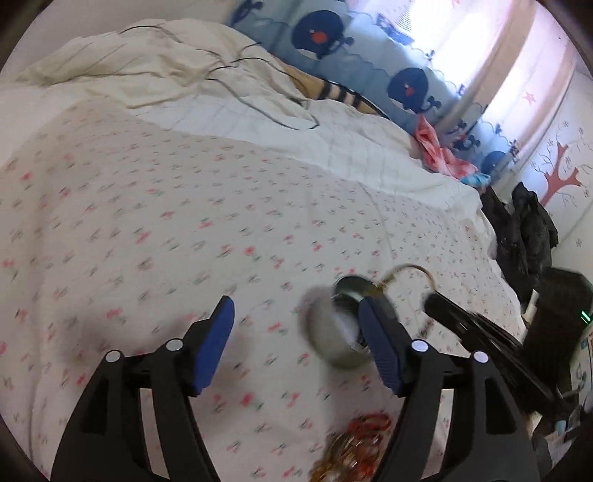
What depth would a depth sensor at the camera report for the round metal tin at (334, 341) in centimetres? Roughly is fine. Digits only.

20

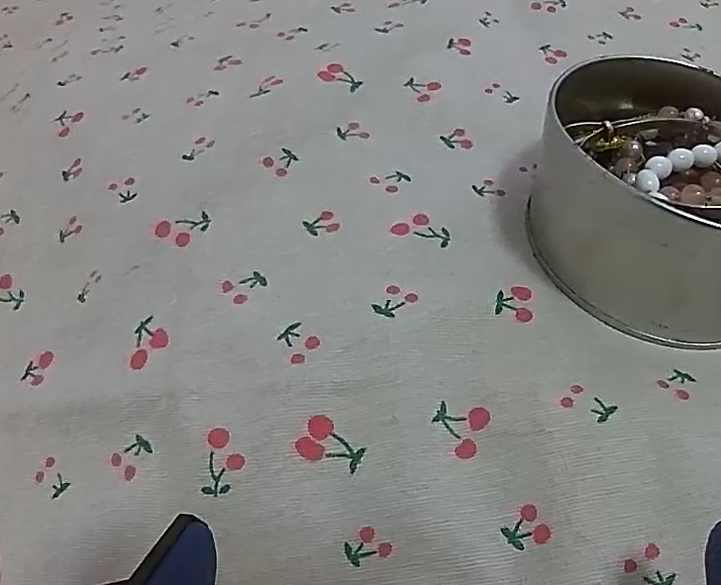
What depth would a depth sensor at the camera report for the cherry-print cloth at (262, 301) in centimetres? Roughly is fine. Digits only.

18

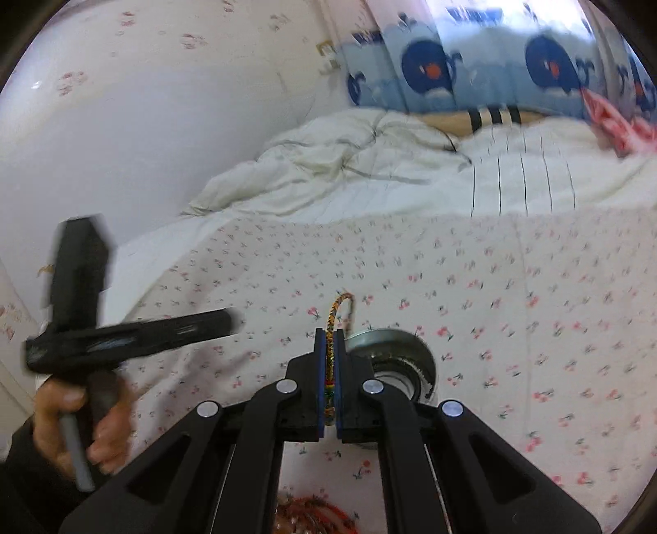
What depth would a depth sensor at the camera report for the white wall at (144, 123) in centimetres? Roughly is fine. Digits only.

53

